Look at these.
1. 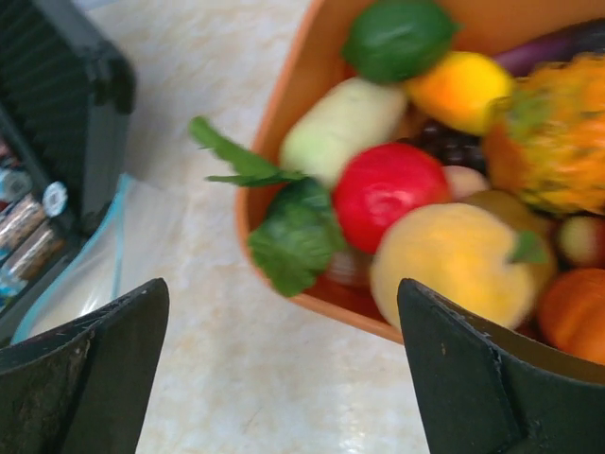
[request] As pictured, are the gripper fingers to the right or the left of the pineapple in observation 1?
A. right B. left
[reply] B
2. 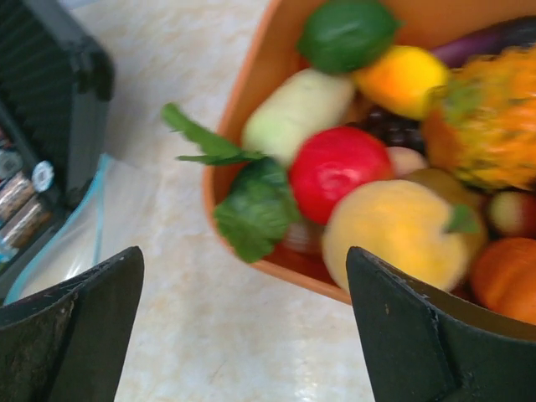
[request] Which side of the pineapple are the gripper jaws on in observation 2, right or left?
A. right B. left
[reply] B
